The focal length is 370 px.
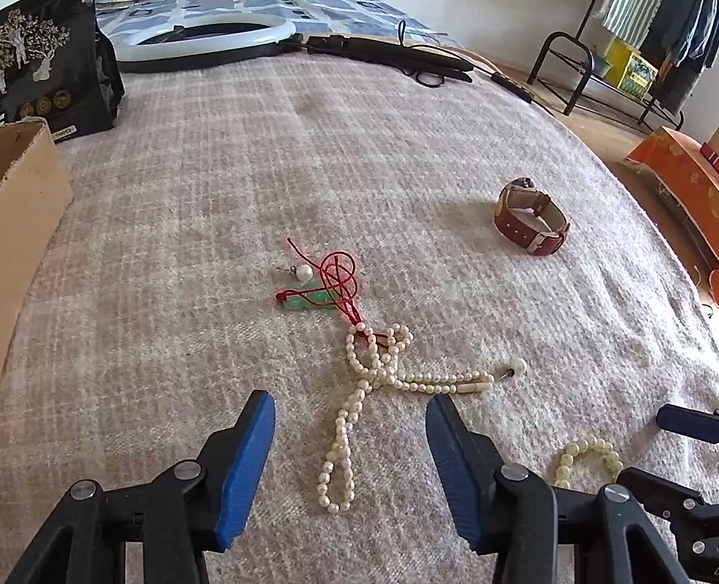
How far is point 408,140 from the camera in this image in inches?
11.15

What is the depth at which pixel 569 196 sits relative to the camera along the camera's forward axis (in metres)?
0.293

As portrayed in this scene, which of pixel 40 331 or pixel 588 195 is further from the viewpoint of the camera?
pixel 588 195

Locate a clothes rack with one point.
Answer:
(636, 23)

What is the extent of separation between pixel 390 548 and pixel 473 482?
0.077 meters

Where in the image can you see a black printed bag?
[5, 89]

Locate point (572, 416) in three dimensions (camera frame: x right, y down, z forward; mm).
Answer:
(118, 67, 168)

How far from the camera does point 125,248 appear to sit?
173 millimetres

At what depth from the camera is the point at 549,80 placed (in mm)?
1693

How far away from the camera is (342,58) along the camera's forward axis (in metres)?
0.383

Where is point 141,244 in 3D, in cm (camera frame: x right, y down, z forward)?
(-12.2, -2.8, 17.7)

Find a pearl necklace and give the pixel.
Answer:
[355, 401]

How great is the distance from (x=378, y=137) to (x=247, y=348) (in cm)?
20.3

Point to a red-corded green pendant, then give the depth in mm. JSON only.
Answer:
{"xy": [321, 295], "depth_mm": 179}

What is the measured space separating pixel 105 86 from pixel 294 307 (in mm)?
262

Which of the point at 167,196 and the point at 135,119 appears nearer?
the point at 167,196

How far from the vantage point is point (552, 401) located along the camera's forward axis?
17.1 centimetres

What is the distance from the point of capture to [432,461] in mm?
143

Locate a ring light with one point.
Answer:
(204, 41)

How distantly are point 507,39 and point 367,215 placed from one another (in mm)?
2082

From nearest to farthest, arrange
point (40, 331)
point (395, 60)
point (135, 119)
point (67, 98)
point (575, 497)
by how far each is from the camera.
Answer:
point (575, 497), point (40, 331), point (67, 98), point (135, 119), point (395, 60)

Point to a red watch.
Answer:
(530, 218)

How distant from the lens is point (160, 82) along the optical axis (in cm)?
29.2
